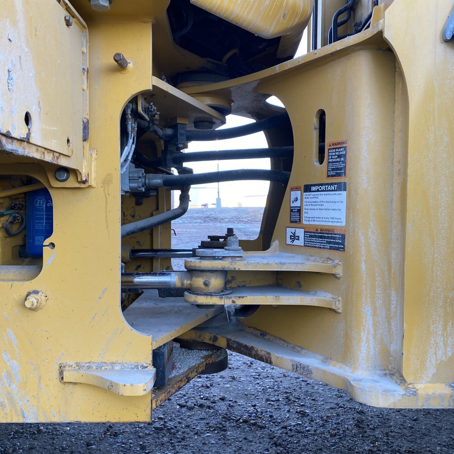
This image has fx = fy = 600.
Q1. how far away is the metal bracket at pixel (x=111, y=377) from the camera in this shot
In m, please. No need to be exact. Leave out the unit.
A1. 1.91

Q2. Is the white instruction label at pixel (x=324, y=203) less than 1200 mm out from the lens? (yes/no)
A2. No.

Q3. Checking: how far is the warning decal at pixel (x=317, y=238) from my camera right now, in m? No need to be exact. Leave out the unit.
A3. 2.18

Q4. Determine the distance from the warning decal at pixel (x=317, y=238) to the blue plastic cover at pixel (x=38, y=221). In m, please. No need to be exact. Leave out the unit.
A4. 1.00

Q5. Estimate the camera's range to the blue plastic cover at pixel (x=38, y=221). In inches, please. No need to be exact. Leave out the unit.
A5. 84

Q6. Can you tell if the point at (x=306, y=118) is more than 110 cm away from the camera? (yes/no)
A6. Yes.

